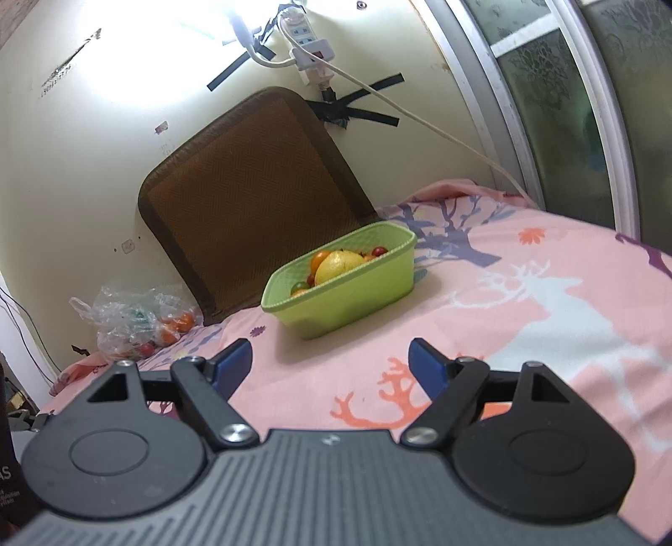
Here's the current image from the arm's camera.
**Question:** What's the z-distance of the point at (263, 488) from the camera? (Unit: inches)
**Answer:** 1.6 in

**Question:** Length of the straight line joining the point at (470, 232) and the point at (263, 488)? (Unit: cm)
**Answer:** 36.5 cm

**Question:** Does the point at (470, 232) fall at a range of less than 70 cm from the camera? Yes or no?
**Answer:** yes

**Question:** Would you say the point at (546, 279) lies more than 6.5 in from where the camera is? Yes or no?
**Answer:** yes

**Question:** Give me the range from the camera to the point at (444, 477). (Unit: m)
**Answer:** 0.043 m

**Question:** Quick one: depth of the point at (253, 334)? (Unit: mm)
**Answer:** 389 mm

